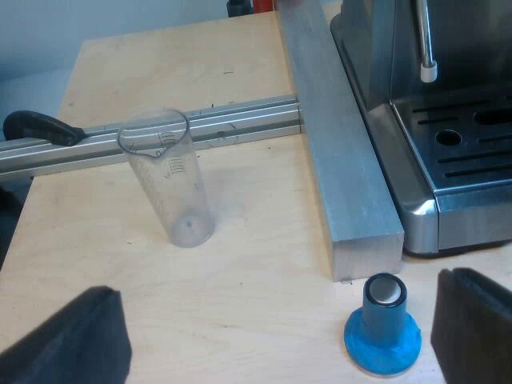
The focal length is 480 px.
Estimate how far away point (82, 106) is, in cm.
58.4
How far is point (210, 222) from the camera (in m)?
0.415
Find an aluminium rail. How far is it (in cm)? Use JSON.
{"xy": [240, 123], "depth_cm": 48.9}
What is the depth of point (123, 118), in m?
0.558
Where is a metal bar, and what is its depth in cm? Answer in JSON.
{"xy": [343, 161], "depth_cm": 38.3}
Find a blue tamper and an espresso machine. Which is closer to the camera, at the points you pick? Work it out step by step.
Blue tamper: at (383, 330), depth ≈ 29.6 cm
Espresso machine: at (456, 161), depth ≈ 36.5 cm
Depths: 29.6 < 36.5
Closer: blue tamper
